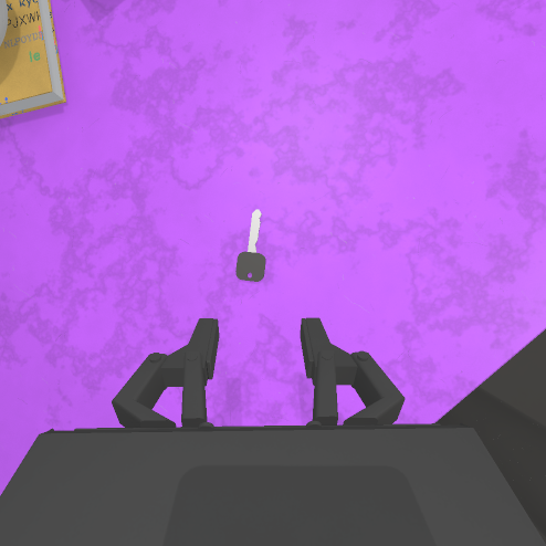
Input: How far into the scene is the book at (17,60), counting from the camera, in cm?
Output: around 24.4cm
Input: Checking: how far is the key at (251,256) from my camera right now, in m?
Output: around 0.238m
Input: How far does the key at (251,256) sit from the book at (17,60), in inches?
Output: around 9.3in
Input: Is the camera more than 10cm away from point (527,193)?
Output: yes
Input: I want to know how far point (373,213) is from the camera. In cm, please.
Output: around 23.4cm
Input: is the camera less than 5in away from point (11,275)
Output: no
